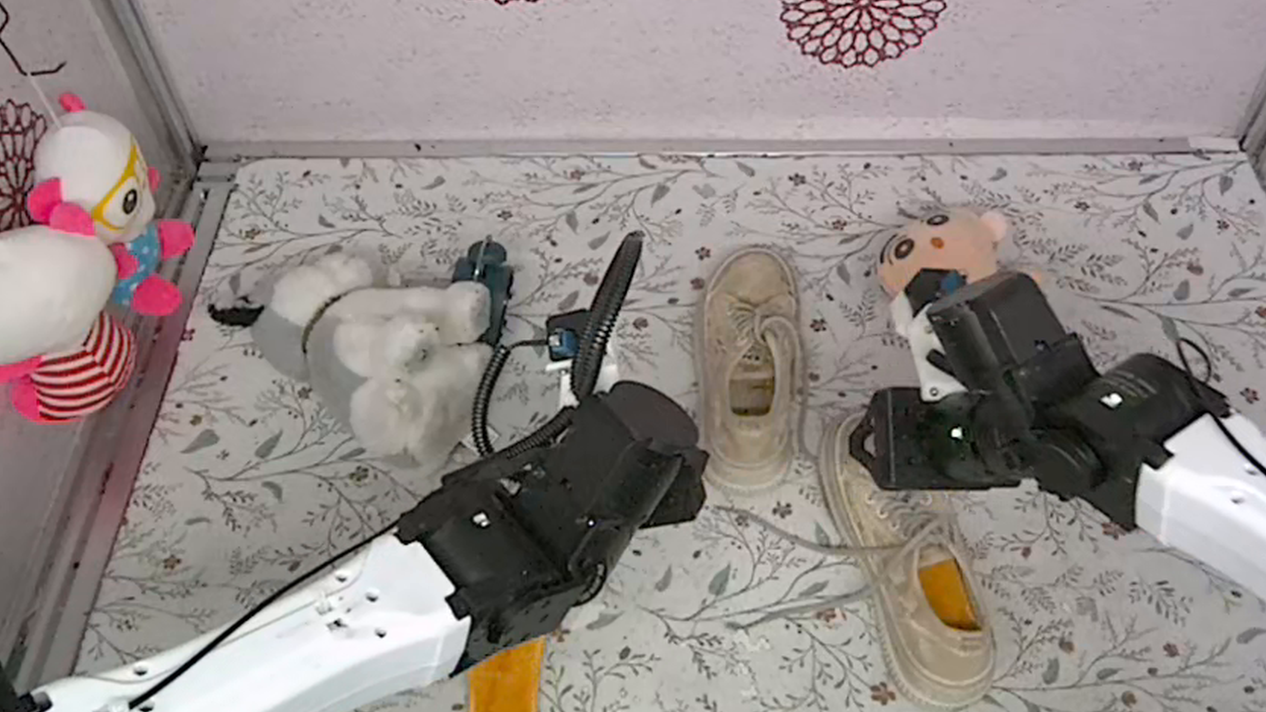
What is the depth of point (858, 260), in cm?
114.8
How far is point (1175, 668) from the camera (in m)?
0.879
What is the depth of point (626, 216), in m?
1.179
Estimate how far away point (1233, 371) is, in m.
1.062
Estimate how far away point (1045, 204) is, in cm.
119.7
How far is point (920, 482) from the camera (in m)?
0.730
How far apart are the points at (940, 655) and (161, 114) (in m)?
0.959
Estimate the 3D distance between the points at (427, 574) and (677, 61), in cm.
76.3
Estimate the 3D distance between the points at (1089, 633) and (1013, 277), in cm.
41.7
